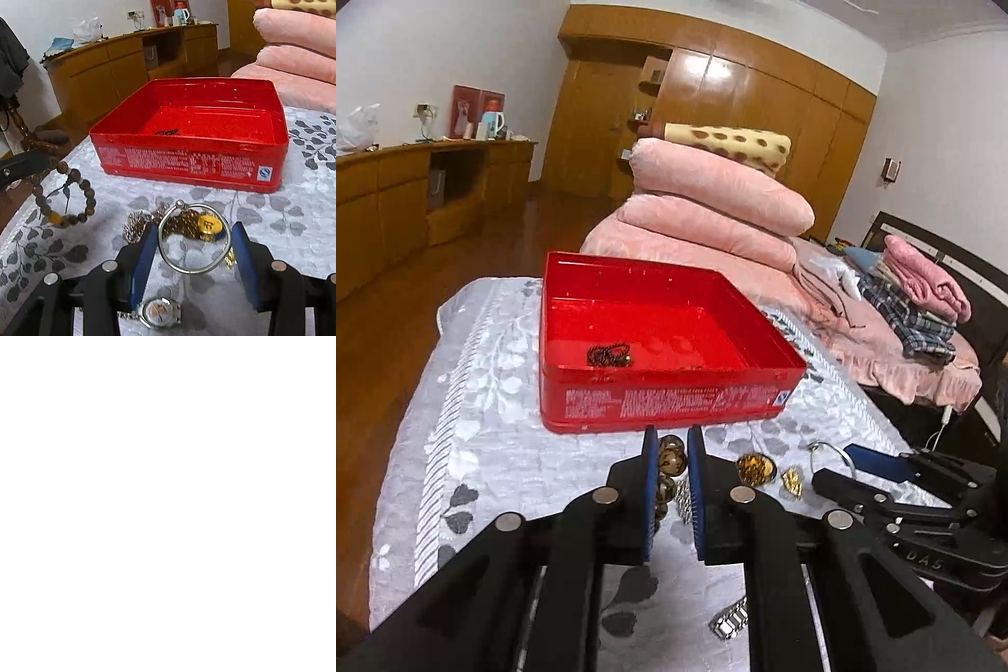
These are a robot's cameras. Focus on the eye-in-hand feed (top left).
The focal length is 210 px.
Question: Tell me how far into the scene the leaf-patterned cloth at (327, 226) sits, measured from the camera. I need it in metres.
Answer: 0.162 m

Question: Is the gold charm at (209, 224) farther from the camera than point (182, 195), or is it the other way around?
Answer: point (182, 195)

Question: depth of point (99, 176)
I need it in metres.
Answer: 0.294 m

Question: How much distance separates the camera from the steel wristwatch at (159, 313)? I need it in metres.
Answer: 0.133 m

Question: How far into the scene is point (210, 15), counting from the camera? I need it in metres.
Answer: 2.721 m

Question: What is the range offset of point (104, 111) behind point (262, 276)? I need it in metres.
Answer: 1.582 m

